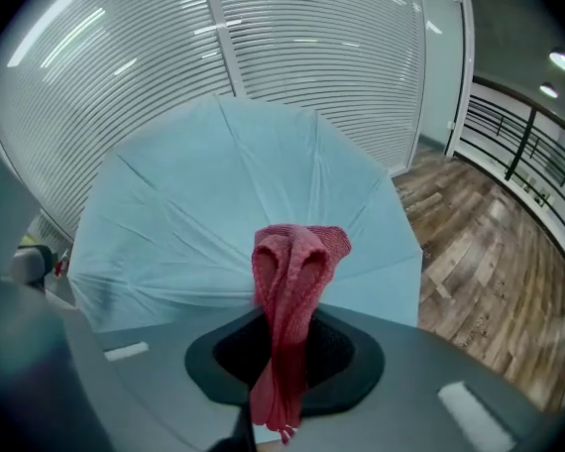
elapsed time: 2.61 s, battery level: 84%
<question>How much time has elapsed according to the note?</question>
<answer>2.61 s</answer>
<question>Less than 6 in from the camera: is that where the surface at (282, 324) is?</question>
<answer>yes</answer>
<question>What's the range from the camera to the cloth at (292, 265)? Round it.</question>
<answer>about 3 in</answer>
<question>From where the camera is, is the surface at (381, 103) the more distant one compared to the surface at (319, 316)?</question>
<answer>yes</answer>
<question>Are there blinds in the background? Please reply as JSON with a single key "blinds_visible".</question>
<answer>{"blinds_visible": true}</answer>
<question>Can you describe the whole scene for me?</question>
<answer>A crumpled reddish-pink cloth is held up in front of the camera, above a grey surface with a large light blue sheet lying behind it. Beyond that are windows with white horizontal blinds. On the right there is a wood-look floor and a dark railing.</answer>
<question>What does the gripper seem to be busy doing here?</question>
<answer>It seems to be picking up or moving a piece of reddish-pink fabric.</answer>
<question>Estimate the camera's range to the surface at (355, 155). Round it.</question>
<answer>about 11 in</answer>
